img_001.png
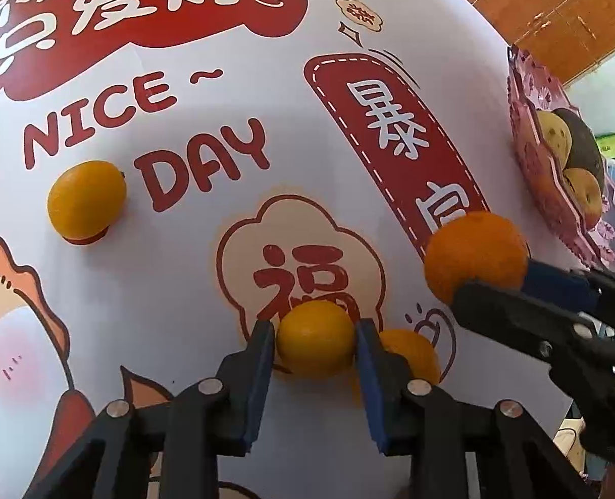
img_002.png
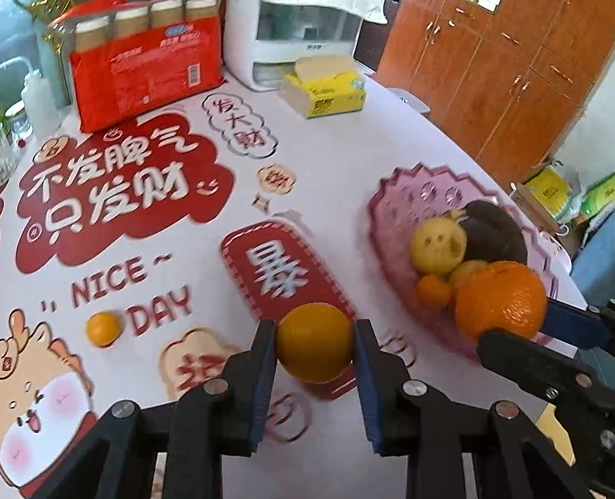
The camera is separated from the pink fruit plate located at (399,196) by 36 cm.
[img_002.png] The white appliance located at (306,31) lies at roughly 48 cm from the camera.
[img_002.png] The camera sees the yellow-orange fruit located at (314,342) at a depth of 11 cm.
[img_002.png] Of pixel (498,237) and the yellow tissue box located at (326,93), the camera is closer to pixel (498,237).
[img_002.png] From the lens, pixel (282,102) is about 54 cm away.
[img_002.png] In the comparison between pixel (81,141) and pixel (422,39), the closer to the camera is pixel (81,141).
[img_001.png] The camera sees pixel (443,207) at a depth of 19 cm.
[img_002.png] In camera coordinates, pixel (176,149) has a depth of 41 cm.
